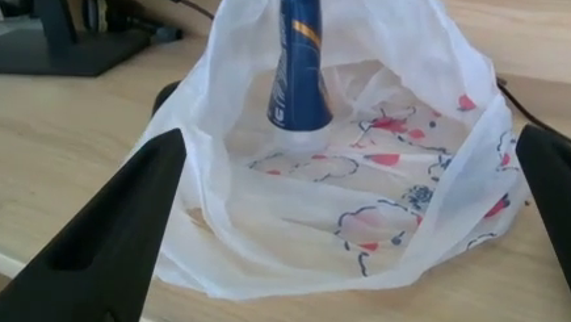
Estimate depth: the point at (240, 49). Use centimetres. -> 38.8 cm
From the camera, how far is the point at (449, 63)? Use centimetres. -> 37.4 cm
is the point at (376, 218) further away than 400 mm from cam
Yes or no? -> no
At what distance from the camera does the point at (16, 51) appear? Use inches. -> 24.9 in
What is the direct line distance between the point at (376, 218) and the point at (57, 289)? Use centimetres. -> 23.2 cm
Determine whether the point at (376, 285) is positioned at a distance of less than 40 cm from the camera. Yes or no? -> yes
